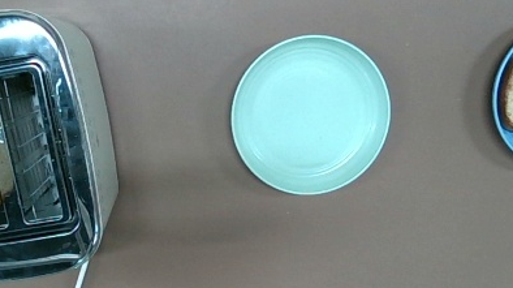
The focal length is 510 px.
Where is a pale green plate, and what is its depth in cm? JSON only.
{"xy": [310, 108], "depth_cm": 63.6}
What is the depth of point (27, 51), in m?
0.438
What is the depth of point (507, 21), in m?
0.627
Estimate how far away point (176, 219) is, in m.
0.664
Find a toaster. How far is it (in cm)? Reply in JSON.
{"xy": [30, 67], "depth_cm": 44.1}
